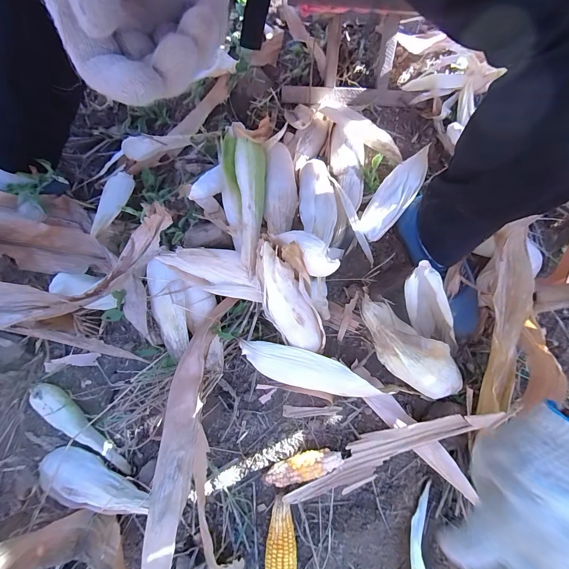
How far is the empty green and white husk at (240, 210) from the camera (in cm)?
44.3
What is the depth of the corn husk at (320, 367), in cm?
45.2
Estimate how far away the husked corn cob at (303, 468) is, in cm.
43.2
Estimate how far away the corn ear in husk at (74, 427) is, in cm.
45.8
